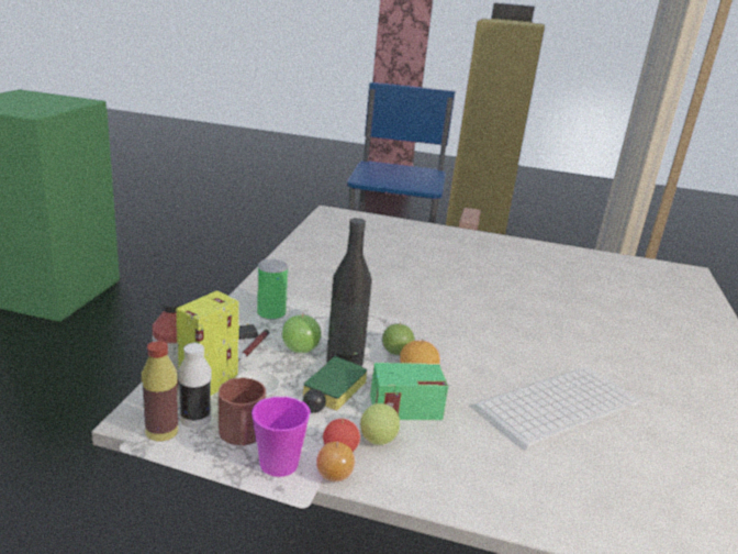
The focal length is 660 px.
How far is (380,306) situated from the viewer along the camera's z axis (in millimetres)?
1558

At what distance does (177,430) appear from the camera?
106.7cm

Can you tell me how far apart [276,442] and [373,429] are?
17.6cm

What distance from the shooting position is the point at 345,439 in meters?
1.034

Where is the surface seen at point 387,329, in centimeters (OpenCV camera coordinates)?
(3.7, 10.6, 134.9)

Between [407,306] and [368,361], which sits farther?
[407,306]

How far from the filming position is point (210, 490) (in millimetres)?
1810

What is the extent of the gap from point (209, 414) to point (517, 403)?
0.554 meters

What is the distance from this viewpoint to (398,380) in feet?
3.754

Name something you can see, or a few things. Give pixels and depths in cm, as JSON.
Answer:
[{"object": "can", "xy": [271, 289], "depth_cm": 140.9}, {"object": "box", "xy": [411, 389], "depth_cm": 113.9}, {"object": "ball", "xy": [379, 424], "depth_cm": 106.3}]

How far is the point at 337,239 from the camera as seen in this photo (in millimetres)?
1919

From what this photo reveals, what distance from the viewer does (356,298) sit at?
122.0 centimetres

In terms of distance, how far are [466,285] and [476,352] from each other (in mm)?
335

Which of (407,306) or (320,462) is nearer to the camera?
(320,462)

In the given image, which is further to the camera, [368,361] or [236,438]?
[368,361]

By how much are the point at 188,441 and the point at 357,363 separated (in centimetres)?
37.0

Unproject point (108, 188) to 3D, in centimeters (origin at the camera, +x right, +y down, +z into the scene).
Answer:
(-108.7, -36.9, 269.4)

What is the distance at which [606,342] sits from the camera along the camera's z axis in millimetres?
1503
